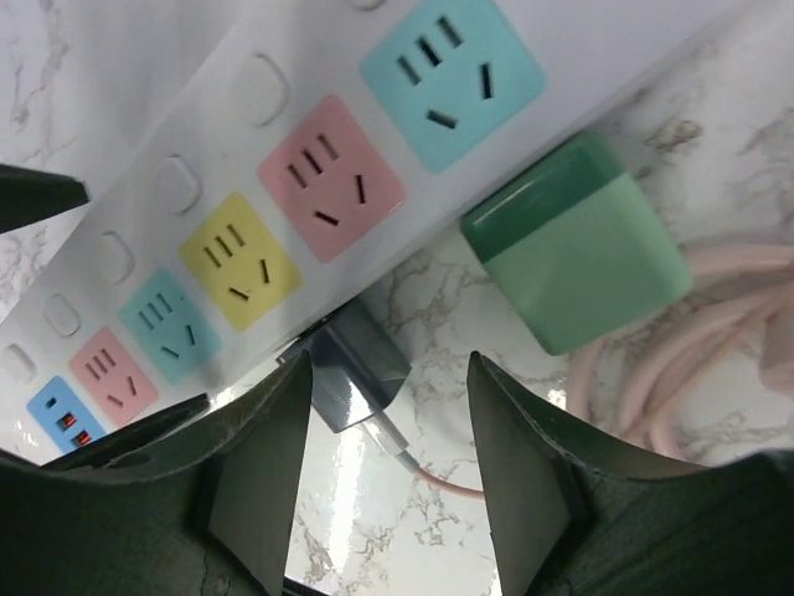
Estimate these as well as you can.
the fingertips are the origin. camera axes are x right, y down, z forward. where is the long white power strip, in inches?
(-0.5, -2.6, -0.9)
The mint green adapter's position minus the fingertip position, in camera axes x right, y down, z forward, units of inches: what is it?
(1.7, -1.4, -1.3)
